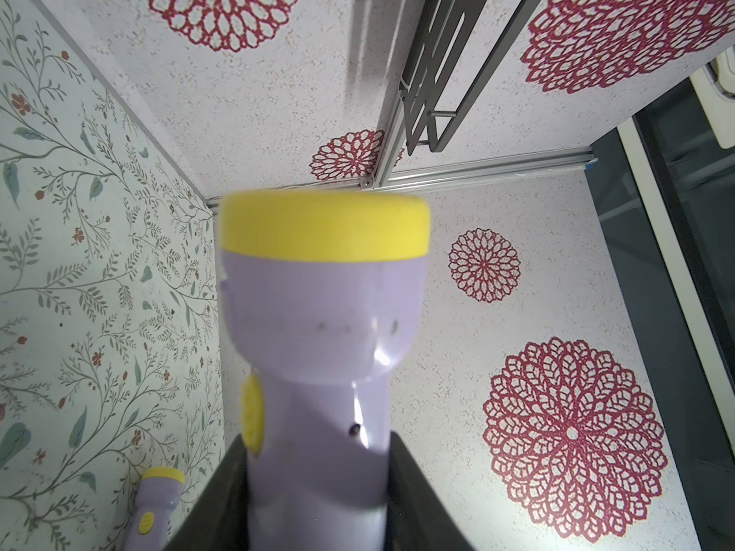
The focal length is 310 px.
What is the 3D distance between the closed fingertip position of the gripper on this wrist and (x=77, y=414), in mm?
277

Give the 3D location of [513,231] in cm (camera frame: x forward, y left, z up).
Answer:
(84.4, -35.9, 10.6)

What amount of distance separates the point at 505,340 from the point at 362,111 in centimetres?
58.4

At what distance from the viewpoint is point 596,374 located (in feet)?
2.662

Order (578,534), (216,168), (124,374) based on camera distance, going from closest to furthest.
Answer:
1. (124,374)
2. (216,168)
3. (578,534)

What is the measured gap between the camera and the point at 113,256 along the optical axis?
296 mm

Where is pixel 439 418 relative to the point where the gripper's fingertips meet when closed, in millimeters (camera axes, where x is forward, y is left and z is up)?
(639, -170, -254)

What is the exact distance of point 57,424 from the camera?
0.687ft

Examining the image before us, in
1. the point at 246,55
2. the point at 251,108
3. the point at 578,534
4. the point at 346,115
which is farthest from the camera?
the point at 578,534

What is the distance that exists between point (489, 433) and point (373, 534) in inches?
30.34

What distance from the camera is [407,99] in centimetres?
46.3

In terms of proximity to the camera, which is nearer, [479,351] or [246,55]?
[246,55]

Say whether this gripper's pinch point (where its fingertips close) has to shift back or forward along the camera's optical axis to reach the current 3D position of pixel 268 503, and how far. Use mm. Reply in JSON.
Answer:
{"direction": "back", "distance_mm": 25}

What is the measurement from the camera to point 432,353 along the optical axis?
0.758m

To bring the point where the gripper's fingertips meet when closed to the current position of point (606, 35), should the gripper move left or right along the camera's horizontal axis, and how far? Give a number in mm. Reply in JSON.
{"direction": "right", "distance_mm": 358}

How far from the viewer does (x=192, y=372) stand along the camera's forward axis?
0.456 metres

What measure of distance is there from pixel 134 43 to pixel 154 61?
0.028 meters

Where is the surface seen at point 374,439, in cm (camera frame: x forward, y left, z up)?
(7.3, -0.1, -3.5)

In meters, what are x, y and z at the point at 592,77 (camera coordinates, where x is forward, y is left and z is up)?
(0.600, -0.383, 0.323)

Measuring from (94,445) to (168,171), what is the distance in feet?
1.207

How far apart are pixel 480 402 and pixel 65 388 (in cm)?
75.3

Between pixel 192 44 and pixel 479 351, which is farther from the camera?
pixel 479 351

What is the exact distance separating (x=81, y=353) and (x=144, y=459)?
14.7 cm

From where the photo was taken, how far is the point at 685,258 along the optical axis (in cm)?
189.1

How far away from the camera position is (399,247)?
0.064m

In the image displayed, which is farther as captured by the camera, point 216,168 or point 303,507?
point 216,168

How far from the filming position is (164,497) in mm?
295
